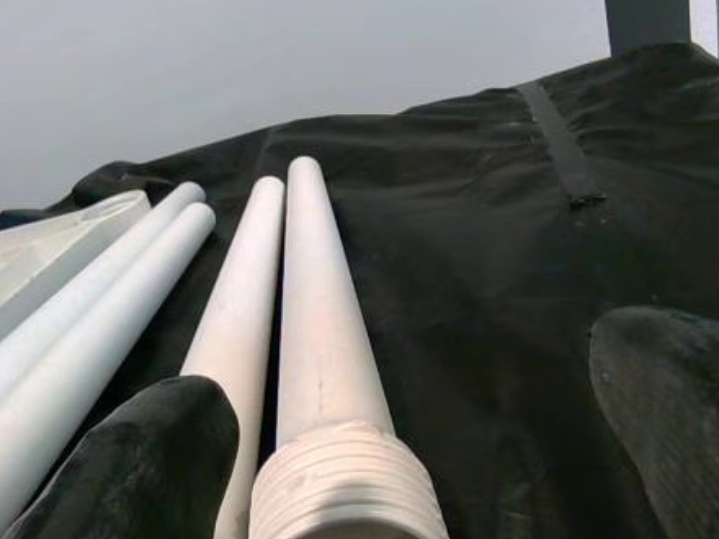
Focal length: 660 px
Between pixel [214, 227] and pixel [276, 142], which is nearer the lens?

pixel [214, 227]

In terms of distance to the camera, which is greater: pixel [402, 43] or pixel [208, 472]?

pixel [402, 43]

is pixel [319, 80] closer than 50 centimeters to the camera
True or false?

False

